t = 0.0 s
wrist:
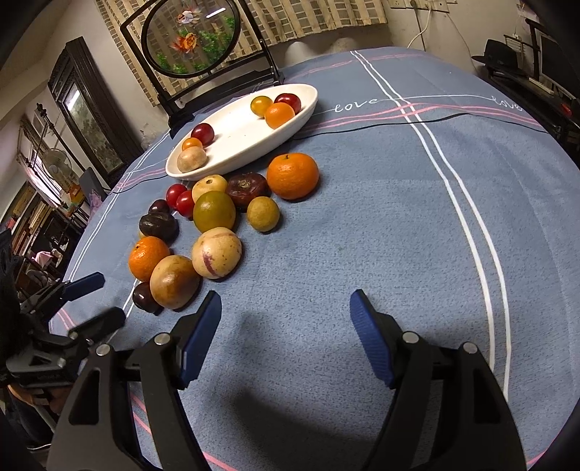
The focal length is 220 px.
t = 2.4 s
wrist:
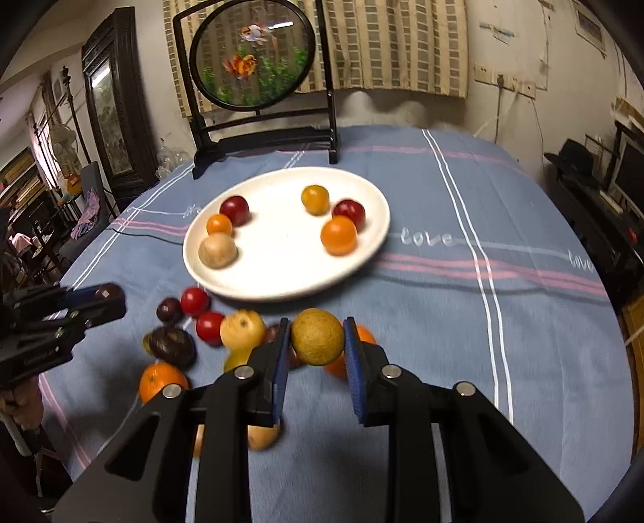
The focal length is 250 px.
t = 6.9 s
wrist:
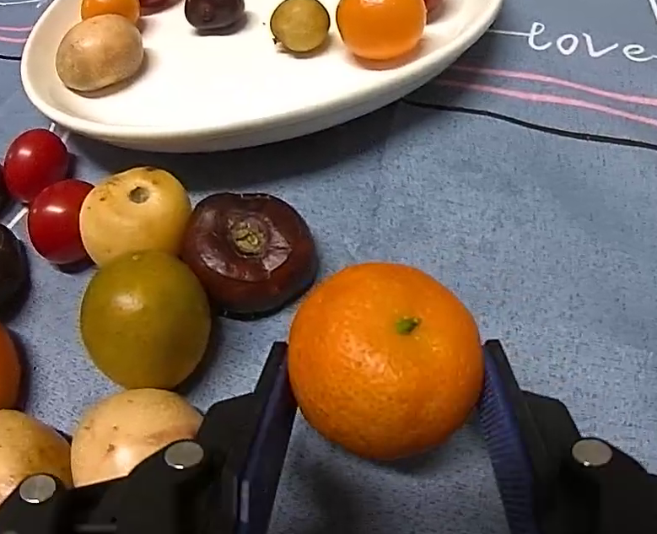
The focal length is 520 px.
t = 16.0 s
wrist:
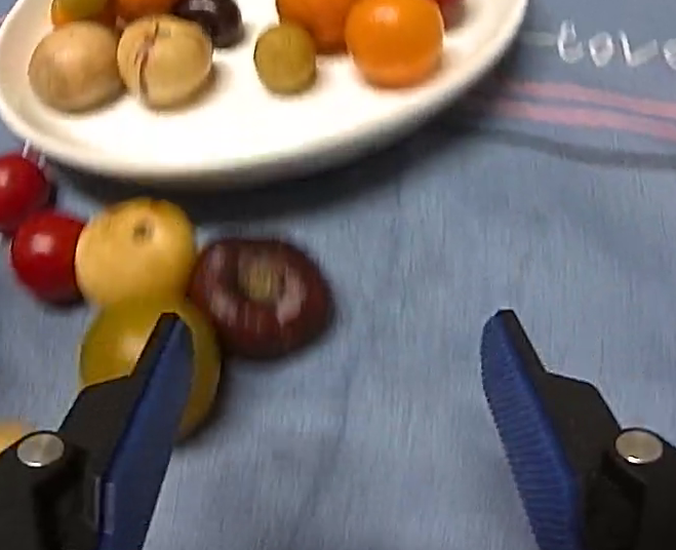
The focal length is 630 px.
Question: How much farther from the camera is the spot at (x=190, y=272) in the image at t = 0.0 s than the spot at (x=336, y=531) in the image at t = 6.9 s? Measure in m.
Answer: 0.037 meters.

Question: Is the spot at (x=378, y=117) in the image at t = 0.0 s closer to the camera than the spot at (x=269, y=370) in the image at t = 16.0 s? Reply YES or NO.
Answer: NO.

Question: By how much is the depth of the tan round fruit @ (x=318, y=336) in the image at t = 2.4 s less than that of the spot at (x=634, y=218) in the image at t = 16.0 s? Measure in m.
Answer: 0.092 meters.

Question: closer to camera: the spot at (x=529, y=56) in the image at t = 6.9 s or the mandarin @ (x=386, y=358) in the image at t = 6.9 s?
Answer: The mandarin @ (x=386, y=358) in the image at t = 6.9 s.

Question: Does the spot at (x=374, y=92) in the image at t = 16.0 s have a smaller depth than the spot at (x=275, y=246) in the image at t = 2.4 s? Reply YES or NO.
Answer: YES.

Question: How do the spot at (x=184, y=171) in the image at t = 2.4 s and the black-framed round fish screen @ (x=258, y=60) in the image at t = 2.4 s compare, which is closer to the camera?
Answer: The black-framed round fish screen @ (x=258, y=60) in the image at t = 2.4 s.

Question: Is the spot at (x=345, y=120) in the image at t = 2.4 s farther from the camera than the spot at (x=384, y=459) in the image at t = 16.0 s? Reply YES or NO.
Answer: YES.

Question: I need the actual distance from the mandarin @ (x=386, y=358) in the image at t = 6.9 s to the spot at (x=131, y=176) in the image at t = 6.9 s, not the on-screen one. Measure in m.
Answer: Approximately 0.108 meters.

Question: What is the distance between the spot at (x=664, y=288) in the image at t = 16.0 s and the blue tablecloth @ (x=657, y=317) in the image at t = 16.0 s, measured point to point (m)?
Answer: Approximately 0.011 meters.

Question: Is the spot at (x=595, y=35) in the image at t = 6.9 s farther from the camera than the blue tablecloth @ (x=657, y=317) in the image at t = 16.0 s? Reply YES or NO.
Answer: YES.

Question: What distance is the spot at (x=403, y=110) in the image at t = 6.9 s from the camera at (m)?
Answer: Approximately 0.207 meters.

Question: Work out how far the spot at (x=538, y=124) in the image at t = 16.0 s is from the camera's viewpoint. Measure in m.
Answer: Approximately 0.231 meters.

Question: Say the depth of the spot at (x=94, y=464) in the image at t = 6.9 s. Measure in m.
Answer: Approximately 0.113 meters.

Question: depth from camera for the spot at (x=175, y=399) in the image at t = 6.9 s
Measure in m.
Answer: Approximately 0.129 meters.

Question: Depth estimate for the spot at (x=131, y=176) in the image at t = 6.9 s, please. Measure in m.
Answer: Approximately 0.160 meters.

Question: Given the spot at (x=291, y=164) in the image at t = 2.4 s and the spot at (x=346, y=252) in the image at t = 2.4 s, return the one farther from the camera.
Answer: The spot at (x=291, y=164) in the image at t = 2.4 s.

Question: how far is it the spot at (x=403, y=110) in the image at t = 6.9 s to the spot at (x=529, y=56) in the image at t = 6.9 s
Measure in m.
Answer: Approximately 0.074 meters.

